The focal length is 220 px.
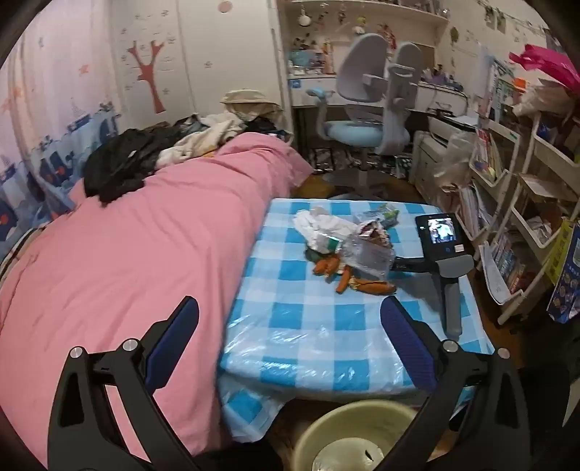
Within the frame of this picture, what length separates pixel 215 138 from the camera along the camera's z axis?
90.7cm

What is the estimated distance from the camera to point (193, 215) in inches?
21.98

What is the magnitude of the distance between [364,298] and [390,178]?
58.93 inches

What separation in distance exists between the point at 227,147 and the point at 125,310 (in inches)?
29.97

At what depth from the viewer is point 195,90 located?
1.176 meters

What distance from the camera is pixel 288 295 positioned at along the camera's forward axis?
0.418 m

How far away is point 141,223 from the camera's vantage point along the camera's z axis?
1.955ft

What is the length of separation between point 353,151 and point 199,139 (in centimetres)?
122.2

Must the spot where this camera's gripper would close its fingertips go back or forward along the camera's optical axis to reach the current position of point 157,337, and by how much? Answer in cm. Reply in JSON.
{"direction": "back", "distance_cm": 5.9}

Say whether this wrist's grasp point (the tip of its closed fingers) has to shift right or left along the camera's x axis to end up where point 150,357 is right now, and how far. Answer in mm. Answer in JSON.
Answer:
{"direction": "left", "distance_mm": 51}

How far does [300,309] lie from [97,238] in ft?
2.407

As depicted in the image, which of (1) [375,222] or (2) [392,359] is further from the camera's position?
(1) [375,222]

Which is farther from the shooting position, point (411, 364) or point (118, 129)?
point (118, 129)

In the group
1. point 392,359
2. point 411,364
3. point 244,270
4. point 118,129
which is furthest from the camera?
point 118,129

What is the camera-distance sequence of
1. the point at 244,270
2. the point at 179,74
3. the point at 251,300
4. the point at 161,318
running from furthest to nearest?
the point at 179,74 → the point at 244,270 → the point at 251,300 → the point at 161,318

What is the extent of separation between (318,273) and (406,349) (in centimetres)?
37.6

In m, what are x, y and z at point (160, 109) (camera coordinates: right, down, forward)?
(-0.938, -0.927, 1.251)

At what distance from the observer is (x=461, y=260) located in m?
0.291

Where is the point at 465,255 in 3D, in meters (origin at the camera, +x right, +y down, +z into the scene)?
(0.305, 0.036, 0.294)

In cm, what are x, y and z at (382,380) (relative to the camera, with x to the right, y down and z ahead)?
(14.5, 22.2, 26.6)

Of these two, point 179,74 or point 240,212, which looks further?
point 179,74

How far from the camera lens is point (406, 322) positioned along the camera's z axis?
0.266 ft

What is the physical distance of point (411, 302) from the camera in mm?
367

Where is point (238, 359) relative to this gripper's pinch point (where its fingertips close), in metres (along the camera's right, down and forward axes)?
(-0.081, 0.168, 0.187)

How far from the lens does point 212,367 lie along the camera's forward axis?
29.1cm

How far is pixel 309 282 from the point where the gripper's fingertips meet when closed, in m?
0.316

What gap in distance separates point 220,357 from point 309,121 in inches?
74.41
